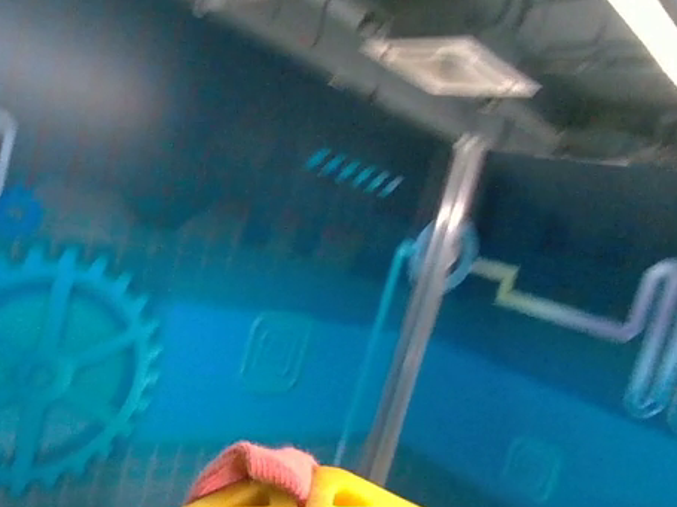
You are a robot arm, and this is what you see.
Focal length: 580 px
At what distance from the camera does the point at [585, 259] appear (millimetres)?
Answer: I'd say 847 mm.
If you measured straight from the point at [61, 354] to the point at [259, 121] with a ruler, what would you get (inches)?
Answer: Best guess: 14.4 in.
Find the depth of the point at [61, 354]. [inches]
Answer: The depth is 24.4 in.
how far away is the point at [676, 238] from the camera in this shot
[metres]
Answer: That's 0.774 m.
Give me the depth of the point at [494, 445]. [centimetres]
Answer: Estimated at 89.2 cm.
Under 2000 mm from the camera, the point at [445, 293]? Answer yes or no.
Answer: yes
